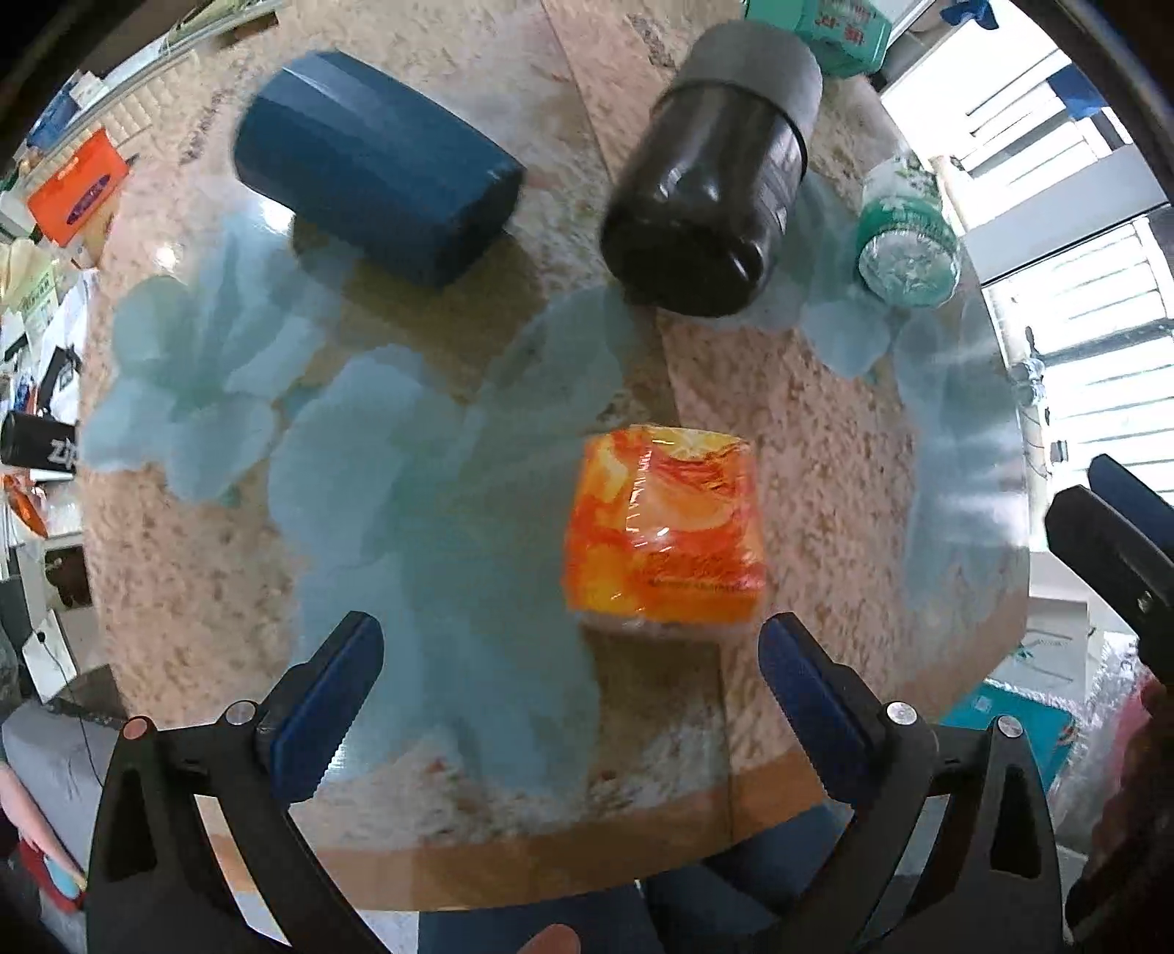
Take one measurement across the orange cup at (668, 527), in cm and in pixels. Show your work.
Physical size: about 5.7 cm
Opposite edges: (658, 622), (680, 428)
Apparent size = sqrt((680 - 658)^2 + (622 - 428)^2) = 195 px
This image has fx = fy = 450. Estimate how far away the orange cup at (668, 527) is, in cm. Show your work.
Depth = focal length * physical size / apparent size = 450 * 5.7 / 195 = 13.2 cm
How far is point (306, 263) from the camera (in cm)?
16.2
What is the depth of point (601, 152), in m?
0.186
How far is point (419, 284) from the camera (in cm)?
16.2
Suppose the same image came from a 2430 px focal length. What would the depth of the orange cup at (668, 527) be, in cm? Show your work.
Depth = focal length * physical size / apparent size = 2430 * 5.7 / 195 = 71.0 cm
